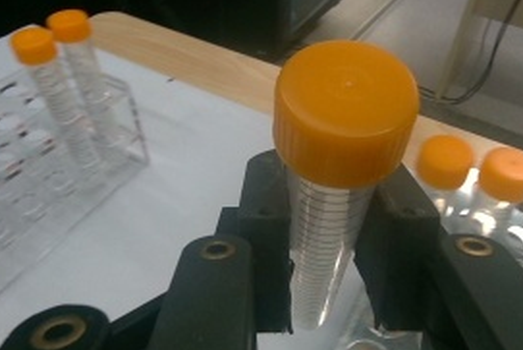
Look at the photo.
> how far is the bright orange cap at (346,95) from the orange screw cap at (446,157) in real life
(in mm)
Around 119 millimeters.
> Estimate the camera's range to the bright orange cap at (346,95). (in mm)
51 millimeters, roughly.
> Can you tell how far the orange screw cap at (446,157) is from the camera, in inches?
The orange screw cap at (446,157) sits about 6.2 inches away.
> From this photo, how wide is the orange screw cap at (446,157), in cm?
The orange screw cap at (446,157): about 2.0 centimeters.
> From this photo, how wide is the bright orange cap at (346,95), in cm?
Approximately 1.7 centimeters.
